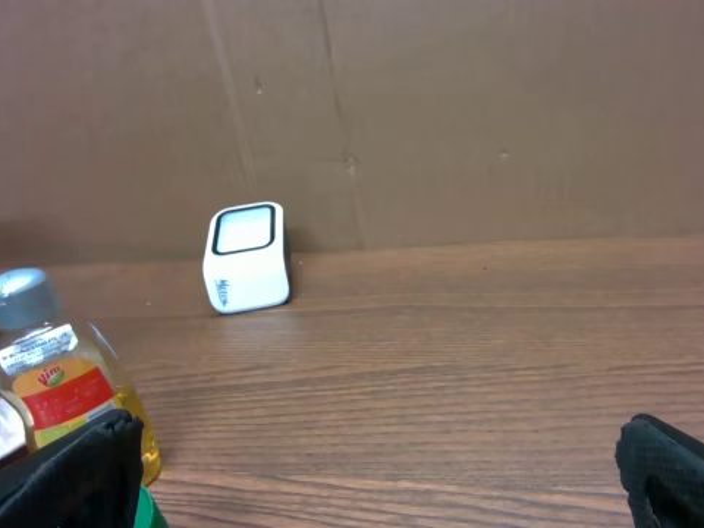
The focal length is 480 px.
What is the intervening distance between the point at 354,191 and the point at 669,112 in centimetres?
37.8

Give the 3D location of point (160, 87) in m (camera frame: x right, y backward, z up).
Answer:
(-0.247, -0.638, 0.230)

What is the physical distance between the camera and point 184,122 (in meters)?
0.65

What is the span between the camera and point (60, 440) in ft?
0.27

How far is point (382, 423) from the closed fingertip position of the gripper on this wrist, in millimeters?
273

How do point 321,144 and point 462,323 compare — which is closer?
point 462,323

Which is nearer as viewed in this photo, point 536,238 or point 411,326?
point 411,326

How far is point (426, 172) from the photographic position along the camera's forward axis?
0.59 meters

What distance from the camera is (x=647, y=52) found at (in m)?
0.47

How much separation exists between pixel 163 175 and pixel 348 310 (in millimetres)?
365

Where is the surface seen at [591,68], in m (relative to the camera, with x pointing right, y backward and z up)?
(0.260, -0.491, 0.213)

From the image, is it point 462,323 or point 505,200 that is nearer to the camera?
point 462,323

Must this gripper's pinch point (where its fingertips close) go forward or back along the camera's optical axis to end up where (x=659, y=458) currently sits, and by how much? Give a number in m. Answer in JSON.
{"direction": "back", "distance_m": 0.017}

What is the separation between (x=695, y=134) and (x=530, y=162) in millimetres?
179

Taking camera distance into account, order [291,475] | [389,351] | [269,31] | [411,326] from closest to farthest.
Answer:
[291,475]
[389,351]
[411,326]
[269,31]

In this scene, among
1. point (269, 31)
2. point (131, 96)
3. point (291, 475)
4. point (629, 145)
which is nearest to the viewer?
point (291, 475)

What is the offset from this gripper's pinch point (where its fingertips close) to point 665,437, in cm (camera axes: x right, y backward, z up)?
(4.5, 1.8, 0.5)

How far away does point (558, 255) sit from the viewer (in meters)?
0.54

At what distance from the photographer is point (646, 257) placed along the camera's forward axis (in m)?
0.50

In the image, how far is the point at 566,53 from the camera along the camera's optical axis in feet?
1.61

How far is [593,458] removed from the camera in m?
0.29

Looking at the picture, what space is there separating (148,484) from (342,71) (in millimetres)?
461

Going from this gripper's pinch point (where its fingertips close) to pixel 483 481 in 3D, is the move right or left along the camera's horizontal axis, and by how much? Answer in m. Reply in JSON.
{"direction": "right", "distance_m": 0.074}

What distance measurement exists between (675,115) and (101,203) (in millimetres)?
780

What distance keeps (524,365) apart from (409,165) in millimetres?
307

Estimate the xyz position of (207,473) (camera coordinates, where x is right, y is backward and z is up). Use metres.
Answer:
(-0.100, -0.342, -0.146)

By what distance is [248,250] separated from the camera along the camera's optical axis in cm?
54.2
